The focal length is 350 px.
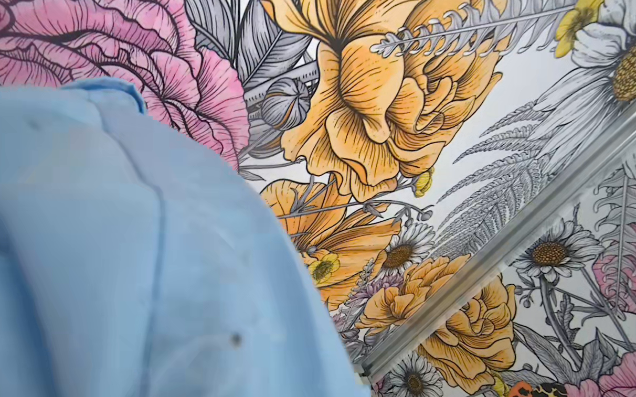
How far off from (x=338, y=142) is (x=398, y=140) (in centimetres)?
8.2

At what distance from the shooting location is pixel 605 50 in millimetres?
503

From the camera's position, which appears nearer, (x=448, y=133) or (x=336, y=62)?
(x=336, y=62)

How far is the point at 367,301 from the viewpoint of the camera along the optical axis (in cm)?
66.0

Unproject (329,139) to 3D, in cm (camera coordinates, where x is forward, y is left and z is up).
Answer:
(39.7, -1.0, 6.0)

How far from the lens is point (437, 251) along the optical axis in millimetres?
651

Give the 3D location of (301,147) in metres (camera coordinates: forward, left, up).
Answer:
(0.385, 0.020, 0.051)

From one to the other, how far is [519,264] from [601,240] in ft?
0.39

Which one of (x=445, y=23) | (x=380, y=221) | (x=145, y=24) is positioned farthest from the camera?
(x=380, y=221)

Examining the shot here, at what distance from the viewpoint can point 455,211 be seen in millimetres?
597

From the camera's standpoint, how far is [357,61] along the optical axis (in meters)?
0.35

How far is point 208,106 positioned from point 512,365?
66.8 cm

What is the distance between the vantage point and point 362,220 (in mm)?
508

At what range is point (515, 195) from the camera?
0.64 meters

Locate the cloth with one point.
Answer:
(88,322)

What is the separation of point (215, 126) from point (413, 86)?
0.715ft

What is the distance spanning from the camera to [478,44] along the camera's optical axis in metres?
0.41

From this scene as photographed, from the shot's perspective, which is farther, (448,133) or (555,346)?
(555,346)
